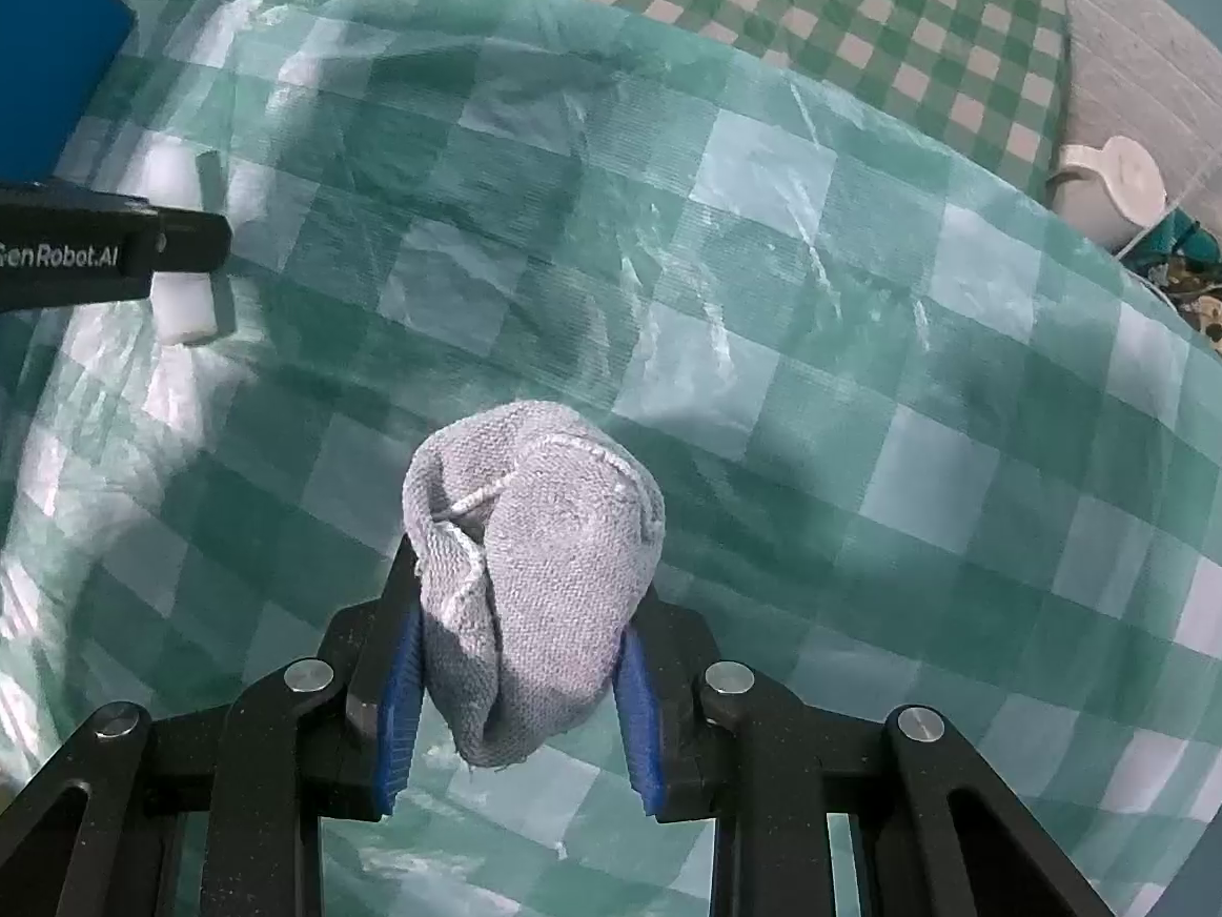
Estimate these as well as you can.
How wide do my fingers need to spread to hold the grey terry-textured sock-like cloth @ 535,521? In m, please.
roughly 0.039 m
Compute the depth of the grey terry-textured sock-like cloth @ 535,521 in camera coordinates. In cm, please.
roughly 10.2 cm
